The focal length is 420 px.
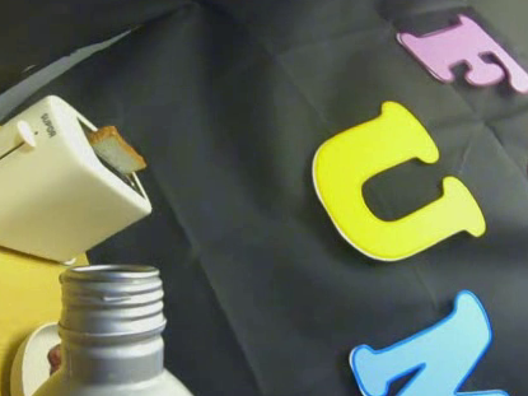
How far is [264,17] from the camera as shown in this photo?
101.7 cm

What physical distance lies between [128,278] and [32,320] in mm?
357

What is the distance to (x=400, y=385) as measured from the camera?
657 mm

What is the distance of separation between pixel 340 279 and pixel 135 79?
0.67 meters

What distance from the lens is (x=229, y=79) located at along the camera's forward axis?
921mm

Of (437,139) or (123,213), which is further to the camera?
(437,139)

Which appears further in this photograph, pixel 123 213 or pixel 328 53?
pixel 328 53

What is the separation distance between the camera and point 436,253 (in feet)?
2.50

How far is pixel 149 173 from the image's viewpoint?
0.82 m

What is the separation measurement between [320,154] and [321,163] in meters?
0.02

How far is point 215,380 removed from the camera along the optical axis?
0.65 metres

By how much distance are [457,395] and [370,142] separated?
577 millimetres

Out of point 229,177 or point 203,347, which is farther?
point 229,177

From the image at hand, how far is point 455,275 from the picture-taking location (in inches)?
29.32

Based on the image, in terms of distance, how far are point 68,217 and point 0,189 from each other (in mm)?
91

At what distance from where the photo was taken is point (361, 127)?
873 millimetres

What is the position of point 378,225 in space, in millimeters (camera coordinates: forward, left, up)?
(781, -220, -47)

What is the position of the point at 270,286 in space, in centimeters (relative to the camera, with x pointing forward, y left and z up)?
(72.5, -1.4, -17.4)

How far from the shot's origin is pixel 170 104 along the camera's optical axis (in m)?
0.89

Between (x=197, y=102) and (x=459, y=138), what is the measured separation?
0.59 metres

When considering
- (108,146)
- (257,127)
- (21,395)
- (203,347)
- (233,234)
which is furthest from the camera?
(257,127)

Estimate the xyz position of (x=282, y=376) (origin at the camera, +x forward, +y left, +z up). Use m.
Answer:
(0.658, -0.046, -0.340)

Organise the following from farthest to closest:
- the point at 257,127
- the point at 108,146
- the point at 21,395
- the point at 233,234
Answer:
the point at 257,127 → the point at 233,234 → the point at 108,146 → the point at 21,395
